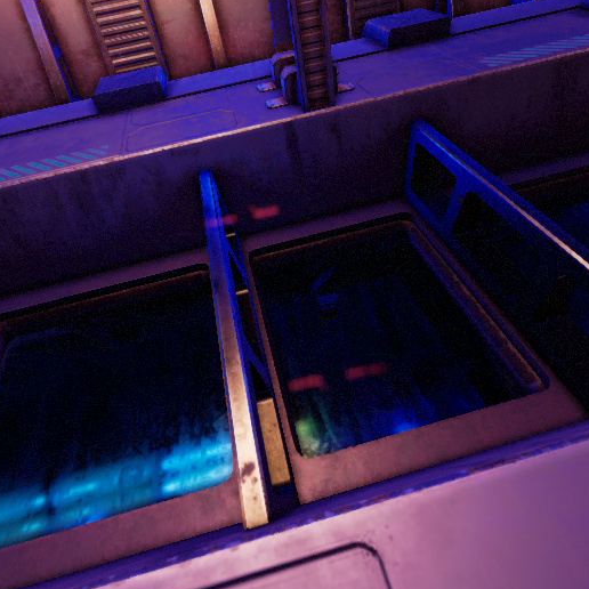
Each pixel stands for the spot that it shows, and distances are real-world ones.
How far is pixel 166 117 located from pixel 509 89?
188 centimetres

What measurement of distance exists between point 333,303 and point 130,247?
115 centimetres

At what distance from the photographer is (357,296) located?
1.93 m

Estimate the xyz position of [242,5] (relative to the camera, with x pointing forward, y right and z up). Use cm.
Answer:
(265, -39, 216)

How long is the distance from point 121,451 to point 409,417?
1.19 m

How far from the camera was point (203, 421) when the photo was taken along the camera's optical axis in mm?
1558

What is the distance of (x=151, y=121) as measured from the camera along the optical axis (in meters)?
2.00

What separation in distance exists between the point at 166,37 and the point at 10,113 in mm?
1312

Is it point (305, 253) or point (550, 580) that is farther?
point (305, 253)

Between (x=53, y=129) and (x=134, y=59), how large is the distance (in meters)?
0.93

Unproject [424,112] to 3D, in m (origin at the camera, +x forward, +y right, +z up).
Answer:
(1.94, 0.68, 0.97)

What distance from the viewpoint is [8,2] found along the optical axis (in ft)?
7.83

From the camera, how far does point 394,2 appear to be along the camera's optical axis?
2.77 m

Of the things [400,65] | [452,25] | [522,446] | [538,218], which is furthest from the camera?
[452,25]

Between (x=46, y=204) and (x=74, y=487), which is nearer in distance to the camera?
(x=74, y=487)

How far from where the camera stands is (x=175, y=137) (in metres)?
1.82

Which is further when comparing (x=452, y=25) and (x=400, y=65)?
(x=452, y=25)

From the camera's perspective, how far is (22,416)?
5.47ft

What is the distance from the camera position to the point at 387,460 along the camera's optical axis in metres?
1.22

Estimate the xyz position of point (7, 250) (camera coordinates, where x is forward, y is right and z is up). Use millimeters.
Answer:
(1847, -1496, 230)

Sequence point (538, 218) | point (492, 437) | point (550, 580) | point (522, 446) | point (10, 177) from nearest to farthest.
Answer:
point (550, 580) < point (522, 446) < point (492, 437) < point (538, 218) < point (10, 177)

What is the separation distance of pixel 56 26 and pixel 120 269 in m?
1.97

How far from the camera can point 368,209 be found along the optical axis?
2118mm
